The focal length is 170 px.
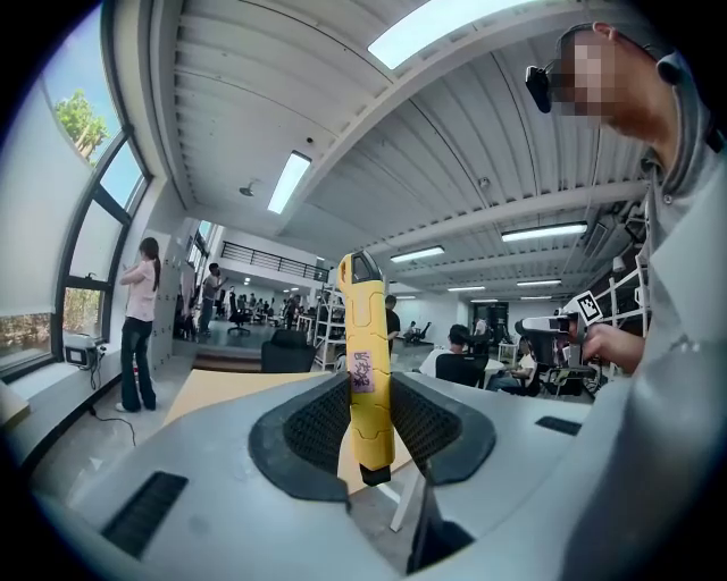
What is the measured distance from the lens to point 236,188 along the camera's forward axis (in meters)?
2.079

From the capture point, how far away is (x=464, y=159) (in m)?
1.401

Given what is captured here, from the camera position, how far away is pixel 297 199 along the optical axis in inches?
83.08

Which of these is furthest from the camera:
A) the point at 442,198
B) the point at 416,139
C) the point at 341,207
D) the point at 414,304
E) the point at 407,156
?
the point at 414,304

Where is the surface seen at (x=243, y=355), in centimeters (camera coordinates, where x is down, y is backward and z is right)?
(126.0, -276.3, -237.2)

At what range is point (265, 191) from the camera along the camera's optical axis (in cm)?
218.5

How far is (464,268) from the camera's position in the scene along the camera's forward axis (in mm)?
4139

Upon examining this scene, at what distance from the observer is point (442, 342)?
231.30 inches

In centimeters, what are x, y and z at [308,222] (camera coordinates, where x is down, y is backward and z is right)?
(-131.1, -312.7, -115.2)

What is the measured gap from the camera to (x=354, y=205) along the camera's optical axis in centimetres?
251.0

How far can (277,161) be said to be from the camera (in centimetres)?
164.1

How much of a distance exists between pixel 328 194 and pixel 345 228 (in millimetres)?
988

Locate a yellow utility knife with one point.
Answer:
(365,364)

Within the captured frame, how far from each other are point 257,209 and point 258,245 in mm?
2678

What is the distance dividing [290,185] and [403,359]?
5328 millimetres

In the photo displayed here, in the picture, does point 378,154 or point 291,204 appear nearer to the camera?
point 378,154

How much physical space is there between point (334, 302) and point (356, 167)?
271.5 cm

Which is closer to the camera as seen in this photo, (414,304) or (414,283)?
(414,283)
